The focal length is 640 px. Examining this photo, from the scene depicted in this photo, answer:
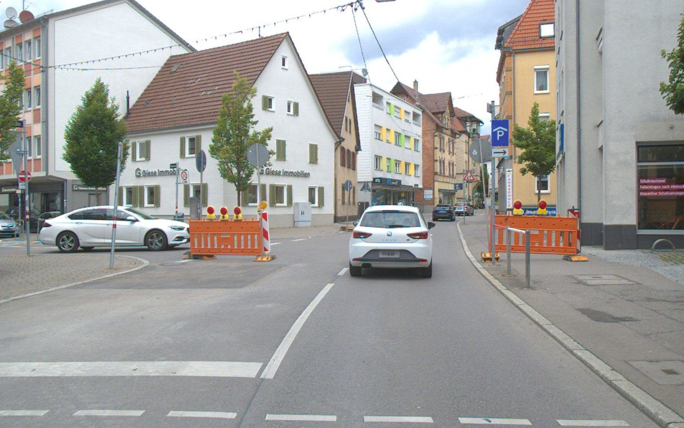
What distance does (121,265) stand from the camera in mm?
16399

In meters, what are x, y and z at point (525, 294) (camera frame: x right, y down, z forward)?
(3.00, 1.26, 10.38)

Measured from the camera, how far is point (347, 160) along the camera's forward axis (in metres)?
49.8

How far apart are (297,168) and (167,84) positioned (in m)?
10.3

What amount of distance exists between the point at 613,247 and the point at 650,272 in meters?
6.18

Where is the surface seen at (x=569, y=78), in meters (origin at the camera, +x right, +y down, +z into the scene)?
(7.48, -4.23, 20.79)

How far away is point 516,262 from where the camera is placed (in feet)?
50.4

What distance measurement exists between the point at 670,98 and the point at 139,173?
29.8 m

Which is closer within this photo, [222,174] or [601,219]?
[601,219]

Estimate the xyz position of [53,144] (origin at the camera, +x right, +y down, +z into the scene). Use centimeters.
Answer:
(-1648, -376, 3682)

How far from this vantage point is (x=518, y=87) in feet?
137

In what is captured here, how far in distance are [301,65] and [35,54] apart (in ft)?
49.6

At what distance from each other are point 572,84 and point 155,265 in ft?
46.3

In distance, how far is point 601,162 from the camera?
20576mm

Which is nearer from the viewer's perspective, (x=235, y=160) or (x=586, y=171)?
(x=586, y=171)

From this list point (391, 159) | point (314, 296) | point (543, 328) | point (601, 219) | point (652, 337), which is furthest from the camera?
point (391, 159)

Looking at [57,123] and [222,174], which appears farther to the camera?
[57,123]

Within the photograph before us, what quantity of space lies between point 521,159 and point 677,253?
703 inches

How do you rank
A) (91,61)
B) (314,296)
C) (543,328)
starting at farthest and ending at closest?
(91,61)
(314,296)
(543,328)

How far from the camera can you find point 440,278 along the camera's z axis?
12959 millimetres

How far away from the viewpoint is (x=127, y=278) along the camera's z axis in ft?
44.5

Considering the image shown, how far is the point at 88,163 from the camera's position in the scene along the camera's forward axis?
97.2 feet

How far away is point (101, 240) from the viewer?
821 inches
